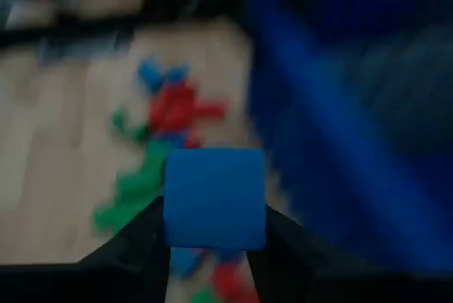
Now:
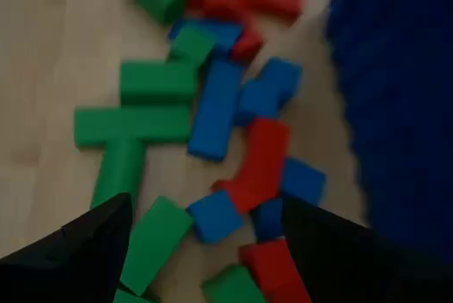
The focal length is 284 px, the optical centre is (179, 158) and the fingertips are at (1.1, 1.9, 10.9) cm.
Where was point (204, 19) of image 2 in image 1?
[164, 133]
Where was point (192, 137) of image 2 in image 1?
[163, 209]
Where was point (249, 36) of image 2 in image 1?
[193, 137]
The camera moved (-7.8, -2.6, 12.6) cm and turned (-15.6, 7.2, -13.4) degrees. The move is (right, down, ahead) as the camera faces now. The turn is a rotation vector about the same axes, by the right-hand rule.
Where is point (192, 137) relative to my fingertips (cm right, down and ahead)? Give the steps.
Same point in image 1: (163, 209)
Lens distortion: small
With the camera's turn undone = (163, 209) rotated by (15.6, -7.2, 13.4) degrees = (125, 122)
Shift in x = 125 − 192 = -67 px
Pixels from centre = 125 − 179 = -54 px
Depth = (focal length × move right − pixels from centre × move ahead) ÷ shift = (284 × (-7.8) − (-54) × 12.6) ÷ (-67) = (-2215.2 − (-680.4)) ÷ (-67) = -1534.8 ÷ (-67) = 22.9 cm
Right of the camera = (x − centre x) × depth ÷ focal length = (192 − 179) × 22.9 ÷ 284 = 1.0 cm
Down from the camera = (y − centre y) × depth ÷ focal length = (137 − 158) × 22.9 ÷ 284 = -1.7 cm
Offset = (right, down, depth) − fingertips = (1.0, -1.7, 22.9) − (1.1, 1.9, 10.9) = (-0.1, -3.6, 12.0) cm
If I closed now, would that point be between the fingertips? no
